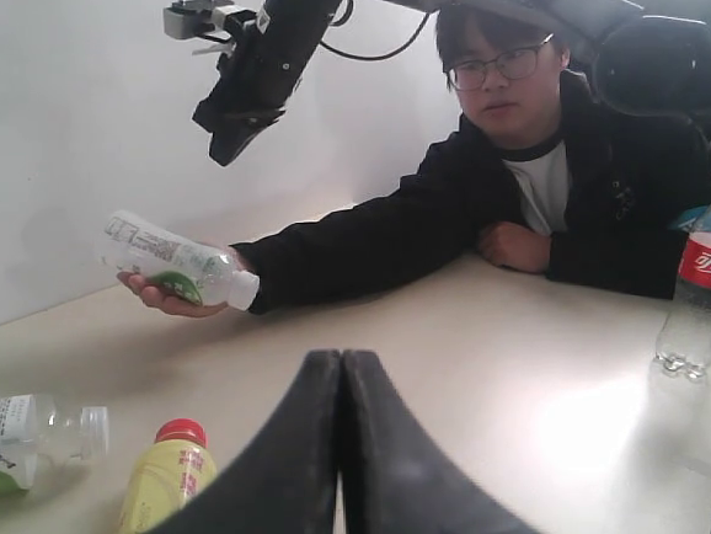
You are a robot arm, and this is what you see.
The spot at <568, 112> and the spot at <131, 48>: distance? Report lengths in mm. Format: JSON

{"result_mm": 593}

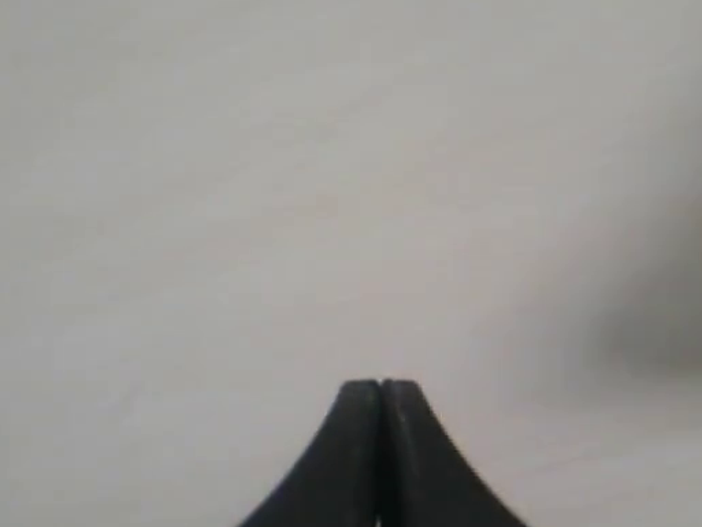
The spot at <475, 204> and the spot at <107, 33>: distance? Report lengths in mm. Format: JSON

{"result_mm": 170}

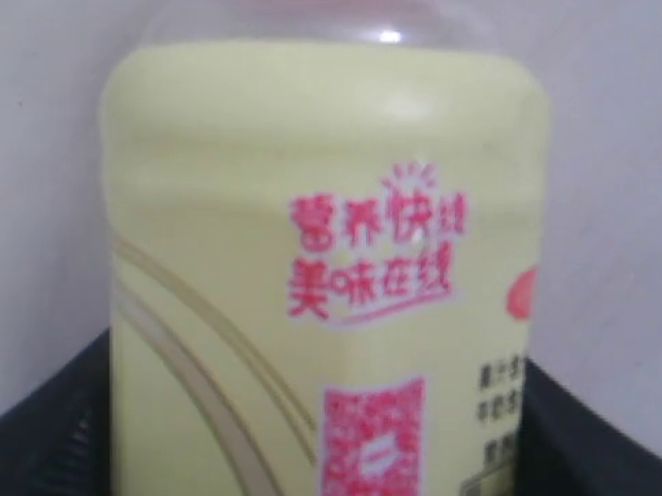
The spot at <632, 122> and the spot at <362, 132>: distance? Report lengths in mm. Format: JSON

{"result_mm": 80}

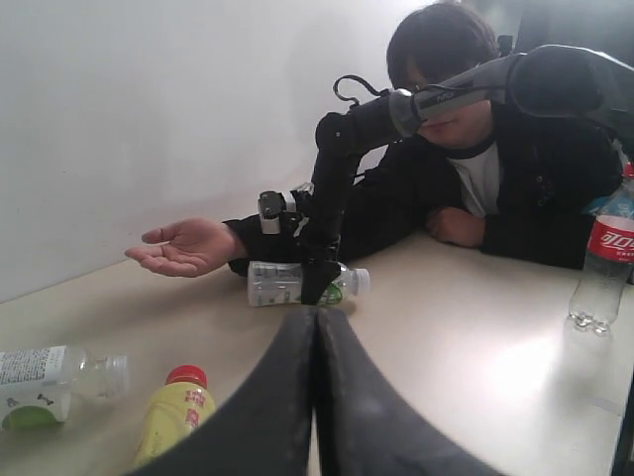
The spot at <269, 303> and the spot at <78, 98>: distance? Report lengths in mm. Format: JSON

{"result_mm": 384}

